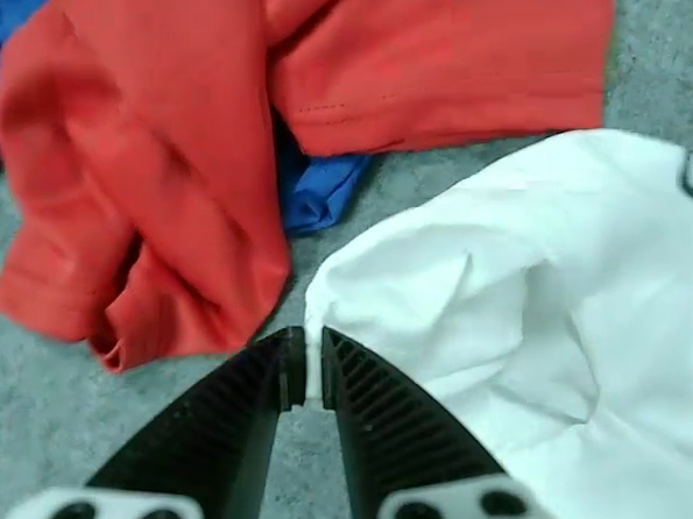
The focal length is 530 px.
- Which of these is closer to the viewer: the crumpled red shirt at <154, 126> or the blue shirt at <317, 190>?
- the crumpled red shirt
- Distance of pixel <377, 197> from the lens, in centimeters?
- 19cm
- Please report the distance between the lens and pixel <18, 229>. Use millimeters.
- 202mm
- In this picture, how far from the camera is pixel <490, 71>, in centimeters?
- 17cm
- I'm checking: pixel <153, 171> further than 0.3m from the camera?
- nope
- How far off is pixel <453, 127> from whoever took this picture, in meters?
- 0.18m
